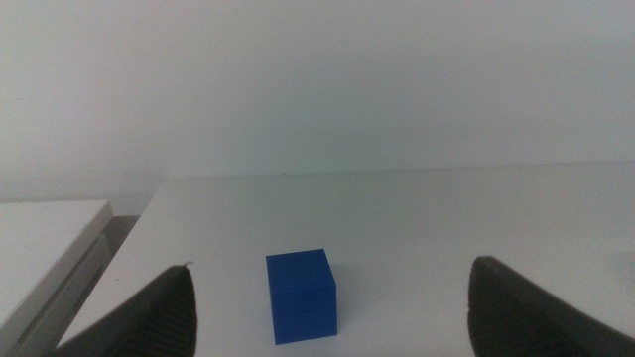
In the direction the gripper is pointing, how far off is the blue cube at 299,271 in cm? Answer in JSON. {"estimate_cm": 19.8}
